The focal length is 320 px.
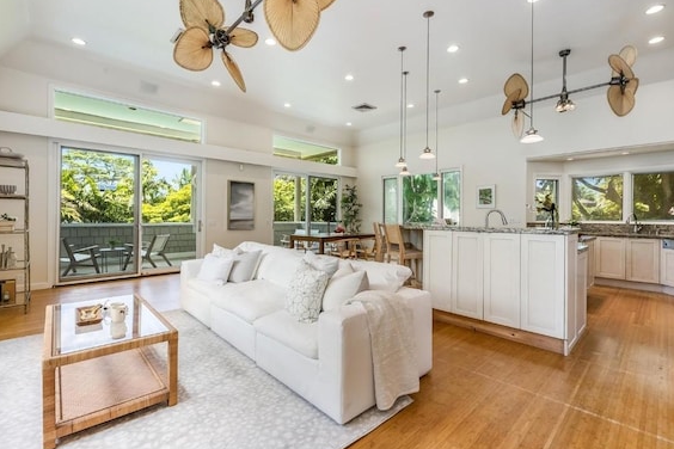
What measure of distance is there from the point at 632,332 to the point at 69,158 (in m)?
8.61

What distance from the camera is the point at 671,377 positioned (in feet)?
8.41

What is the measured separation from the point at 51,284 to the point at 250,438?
5576mm

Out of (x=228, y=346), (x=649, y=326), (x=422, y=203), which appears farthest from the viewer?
(x=422, y=203)

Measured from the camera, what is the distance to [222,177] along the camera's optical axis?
7334 mm

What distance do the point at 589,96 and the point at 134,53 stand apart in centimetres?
769

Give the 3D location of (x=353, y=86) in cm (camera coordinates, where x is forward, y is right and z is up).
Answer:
(616, 32, 268)

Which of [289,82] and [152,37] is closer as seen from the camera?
[152,37]

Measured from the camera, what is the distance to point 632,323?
389 centimetres

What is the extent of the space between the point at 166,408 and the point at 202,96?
6.24 meters

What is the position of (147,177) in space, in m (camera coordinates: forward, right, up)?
(6.43, -3.76, 0.95)

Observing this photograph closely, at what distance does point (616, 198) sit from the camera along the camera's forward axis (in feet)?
20.4

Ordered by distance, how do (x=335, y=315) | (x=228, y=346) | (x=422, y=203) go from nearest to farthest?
1. (x=335, y=315)
2. (x=228, y=346)
3. (x=422, y=203)

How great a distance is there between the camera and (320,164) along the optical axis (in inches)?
357

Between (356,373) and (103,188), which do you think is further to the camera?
(103,188)

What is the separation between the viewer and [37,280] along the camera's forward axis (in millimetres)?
5328

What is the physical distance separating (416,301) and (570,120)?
5522mm

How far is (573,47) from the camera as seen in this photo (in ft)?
14.6

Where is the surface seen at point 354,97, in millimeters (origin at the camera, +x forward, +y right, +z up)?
(6745, 377, 2705)

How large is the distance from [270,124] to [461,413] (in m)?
7.45

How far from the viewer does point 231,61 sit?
2.88 meters

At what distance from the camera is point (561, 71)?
5193mm

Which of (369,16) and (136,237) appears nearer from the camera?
(369,16)
